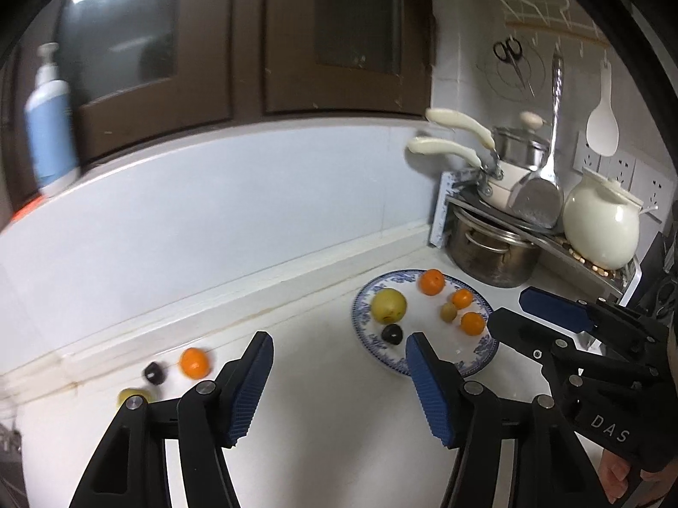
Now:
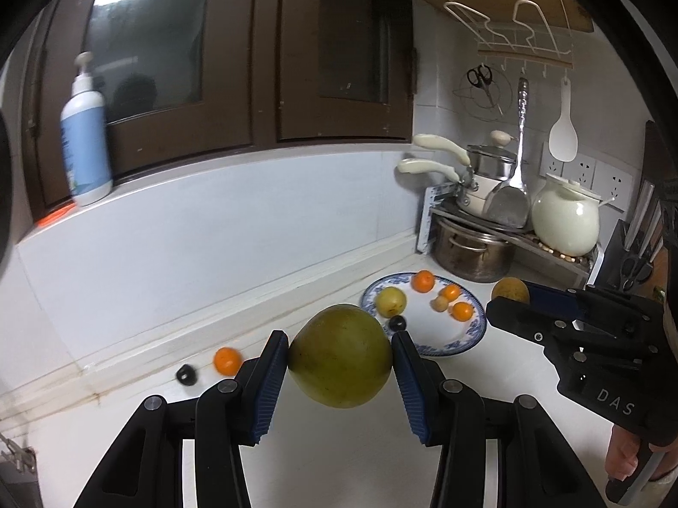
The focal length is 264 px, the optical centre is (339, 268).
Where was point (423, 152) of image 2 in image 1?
[440, 131]
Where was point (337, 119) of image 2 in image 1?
[337, 89]
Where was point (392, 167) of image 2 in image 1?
[402, 146]
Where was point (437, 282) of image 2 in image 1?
[447, 283]
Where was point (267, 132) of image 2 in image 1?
[251, 104]
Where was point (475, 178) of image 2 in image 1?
[500, 165]
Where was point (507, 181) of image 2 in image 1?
[538, 171]
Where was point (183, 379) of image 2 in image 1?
[150, 377]
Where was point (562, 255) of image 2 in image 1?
[594, 267]
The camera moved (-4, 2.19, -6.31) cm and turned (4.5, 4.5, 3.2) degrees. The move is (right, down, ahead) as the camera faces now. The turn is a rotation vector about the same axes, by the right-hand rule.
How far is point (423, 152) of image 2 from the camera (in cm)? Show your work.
Match in image 1: (440, 131)
Lens distortion: too large to triangulate
Estimated depth ≈ 50.4 cm
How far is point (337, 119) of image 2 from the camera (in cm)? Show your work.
Match in image 1: (337, 89)
Lens distortion: too large to triangulate
Estimated depth ≈ 41.3 cm
